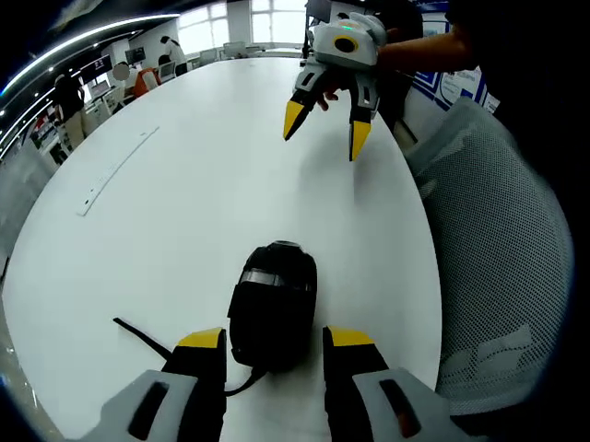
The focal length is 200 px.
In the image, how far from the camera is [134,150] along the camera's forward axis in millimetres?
318

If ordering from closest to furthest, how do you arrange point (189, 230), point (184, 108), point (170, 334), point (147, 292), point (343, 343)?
point (343, 343)
point (170, 334)
point (147, 292)
point (189, 230)
point (184, 108)

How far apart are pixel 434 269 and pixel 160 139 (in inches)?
21.53

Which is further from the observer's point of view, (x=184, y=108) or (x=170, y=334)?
(x=184, y=108)

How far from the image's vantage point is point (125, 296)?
16.1cm

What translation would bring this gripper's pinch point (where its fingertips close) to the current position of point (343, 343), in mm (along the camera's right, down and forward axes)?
(26, -2, -31)

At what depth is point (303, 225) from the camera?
0.716ft

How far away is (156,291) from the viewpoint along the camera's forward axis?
6.66 inches

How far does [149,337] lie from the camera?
14.2 cm

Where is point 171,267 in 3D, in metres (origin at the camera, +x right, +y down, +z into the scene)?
(-0.125, 0.038, 0.185)

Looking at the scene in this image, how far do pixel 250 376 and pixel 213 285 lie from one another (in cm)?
9.4

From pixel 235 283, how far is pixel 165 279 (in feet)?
0.265

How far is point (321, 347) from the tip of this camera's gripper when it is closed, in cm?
6.3

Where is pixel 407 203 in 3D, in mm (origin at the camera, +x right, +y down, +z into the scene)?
(177, -43, 245)

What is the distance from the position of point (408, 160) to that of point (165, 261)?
0.458 metres

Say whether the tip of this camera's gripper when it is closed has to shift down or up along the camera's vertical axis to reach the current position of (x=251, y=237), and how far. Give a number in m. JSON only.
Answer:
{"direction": "up", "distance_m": 0.054}

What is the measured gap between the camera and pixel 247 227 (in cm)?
21.4

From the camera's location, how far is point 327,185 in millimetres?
254

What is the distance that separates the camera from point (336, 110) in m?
0.403

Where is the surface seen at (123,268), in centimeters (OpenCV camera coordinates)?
(-20.3, 4.5, 17.8)

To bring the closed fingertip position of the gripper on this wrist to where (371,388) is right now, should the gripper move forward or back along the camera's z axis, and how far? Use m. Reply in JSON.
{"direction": "back", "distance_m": 0.067}

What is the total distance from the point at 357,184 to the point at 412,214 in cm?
9.2

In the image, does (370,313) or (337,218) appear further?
(337,218)

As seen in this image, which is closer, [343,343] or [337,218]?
[343,343]

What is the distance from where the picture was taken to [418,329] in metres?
0.155

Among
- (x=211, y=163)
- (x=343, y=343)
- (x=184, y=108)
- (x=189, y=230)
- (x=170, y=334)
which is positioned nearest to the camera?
(x=343, y=343)

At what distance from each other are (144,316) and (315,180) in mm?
269
